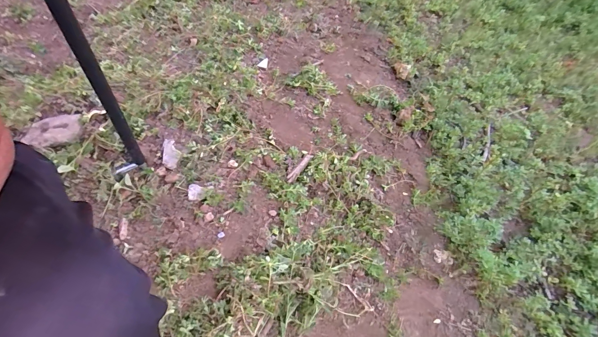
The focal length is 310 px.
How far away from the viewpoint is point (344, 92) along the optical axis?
3.227 feet

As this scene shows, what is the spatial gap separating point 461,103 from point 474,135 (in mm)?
141

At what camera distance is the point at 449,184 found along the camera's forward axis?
0.80 meters

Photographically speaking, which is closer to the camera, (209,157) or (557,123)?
(209,157)

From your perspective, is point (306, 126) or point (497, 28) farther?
point (497, 28)

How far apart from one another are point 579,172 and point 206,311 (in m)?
0.99

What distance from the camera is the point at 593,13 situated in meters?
1.26

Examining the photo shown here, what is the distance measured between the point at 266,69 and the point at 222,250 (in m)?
0.59

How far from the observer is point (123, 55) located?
0.96m

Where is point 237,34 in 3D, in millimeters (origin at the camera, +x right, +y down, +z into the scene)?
(-208, -452, 1044)

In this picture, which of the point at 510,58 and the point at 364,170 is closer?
the point at 364,170

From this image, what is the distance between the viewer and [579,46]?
46.57 inches

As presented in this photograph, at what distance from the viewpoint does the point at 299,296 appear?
0.61 metres

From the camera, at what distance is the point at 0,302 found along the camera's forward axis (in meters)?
0.16

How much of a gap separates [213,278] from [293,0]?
1.13 meters

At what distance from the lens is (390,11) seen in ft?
3.98

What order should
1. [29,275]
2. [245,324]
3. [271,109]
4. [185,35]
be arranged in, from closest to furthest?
[29,275] < [245,324] < [271,109] < [185,35]

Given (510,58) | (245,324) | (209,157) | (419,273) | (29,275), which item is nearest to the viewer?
(29,275)

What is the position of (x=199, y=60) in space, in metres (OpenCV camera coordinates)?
(-0.312, -0.340, 0.977)

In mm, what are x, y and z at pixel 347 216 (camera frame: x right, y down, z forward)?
(114, 114, 729)

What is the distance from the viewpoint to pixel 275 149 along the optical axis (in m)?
0.81

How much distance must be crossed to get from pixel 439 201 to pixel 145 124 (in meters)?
0.77

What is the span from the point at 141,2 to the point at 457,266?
1.27 m
